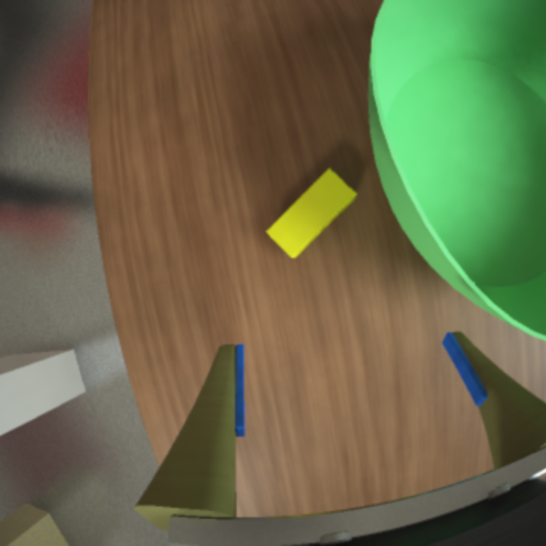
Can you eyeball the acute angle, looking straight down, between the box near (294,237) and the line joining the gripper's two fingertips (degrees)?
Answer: 44°
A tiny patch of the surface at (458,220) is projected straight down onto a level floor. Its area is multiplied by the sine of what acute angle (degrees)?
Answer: 90°
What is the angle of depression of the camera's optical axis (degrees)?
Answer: 79°
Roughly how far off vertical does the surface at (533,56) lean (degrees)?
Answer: 14°
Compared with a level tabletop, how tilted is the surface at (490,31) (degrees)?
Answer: 77°
